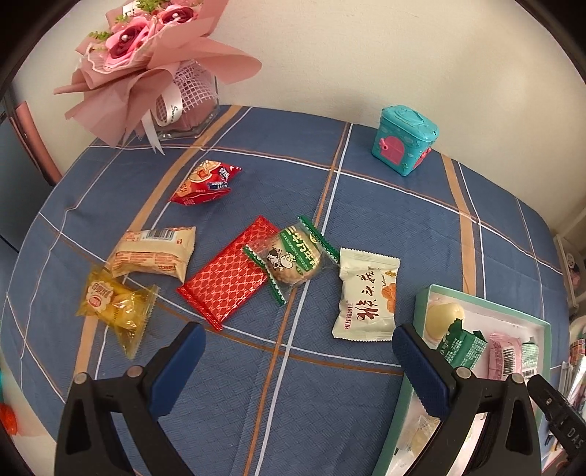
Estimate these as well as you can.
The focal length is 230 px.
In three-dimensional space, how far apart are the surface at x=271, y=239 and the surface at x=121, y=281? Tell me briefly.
Best guess: 191 mm.
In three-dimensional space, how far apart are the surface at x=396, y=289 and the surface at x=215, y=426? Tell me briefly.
Best guess: 229 mm.
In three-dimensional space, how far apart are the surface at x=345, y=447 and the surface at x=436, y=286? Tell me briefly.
Best guess: 181 mm.
